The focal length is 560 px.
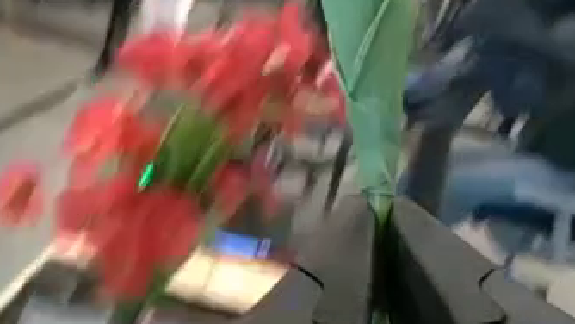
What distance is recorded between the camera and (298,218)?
2488 millimetres

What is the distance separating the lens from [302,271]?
7.4 cm

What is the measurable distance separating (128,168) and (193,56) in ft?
0.246

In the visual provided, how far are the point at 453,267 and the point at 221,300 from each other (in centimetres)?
61.0

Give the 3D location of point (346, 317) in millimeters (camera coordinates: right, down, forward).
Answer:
(7, 17, 62)

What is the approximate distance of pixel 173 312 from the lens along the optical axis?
2.032ft

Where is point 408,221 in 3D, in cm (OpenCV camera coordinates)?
(2.0, 1.0, 9.0)

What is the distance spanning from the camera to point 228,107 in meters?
0.291

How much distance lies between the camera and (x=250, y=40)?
0.288 meters

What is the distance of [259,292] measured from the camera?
2.282 ft

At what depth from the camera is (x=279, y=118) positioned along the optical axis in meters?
0.303

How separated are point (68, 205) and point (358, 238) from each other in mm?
237

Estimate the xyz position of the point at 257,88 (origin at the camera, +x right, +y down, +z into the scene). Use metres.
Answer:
(-0.015, -0.038, 0.291)

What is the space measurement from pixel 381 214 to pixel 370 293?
0.091 ft

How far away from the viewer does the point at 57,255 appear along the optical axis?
0.663 m

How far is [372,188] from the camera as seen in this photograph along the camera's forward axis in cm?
10.1
